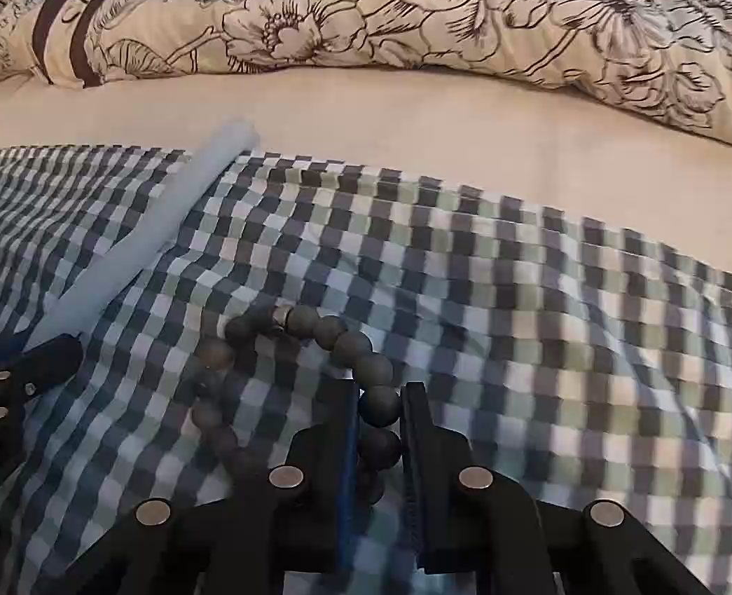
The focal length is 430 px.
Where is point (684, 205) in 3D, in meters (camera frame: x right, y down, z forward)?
(0.175, -0.049, 0.187)

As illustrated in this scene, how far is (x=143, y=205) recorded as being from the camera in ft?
0.67

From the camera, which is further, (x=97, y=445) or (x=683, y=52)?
(x=683, y=52)

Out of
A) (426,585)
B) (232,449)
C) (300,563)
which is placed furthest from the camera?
(232,449)

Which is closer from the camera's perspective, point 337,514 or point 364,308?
point 337,514

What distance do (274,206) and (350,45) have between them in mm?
138

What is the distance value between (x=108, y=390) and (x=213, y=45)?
257mm

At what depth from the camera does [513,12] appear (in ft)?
0.68

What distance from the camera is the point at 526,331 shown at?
151mm

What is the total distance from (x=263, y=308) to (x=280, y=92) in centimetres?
17.8

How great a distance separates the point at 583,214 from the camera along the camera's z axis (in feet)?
0.62

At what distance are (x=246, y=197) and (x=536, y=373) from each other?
152 millimetres

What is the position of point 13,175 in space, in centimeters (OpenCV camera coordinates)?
(-27.8, -9.2, 24.5)

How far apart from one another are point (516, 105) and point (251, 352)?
213mm

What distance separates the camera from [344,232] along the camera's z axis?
0.19 m

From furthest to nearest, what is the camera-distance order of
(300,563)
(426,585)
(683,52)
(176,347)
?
(683,52), (176,347), (426,585), (300,563)

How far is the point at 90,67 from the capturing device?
1.048 feet

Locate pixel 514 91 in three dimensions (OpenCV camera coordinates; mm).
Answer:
(97, -135, 250)

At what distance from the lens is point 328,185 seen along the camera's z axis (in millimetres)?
201

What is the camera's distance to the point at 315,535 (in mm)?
65

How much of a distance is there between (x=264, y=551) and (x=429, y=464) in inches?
1.50

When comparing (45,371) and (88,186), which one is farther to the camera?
(88,186)

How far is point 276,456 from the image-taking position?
136 mm
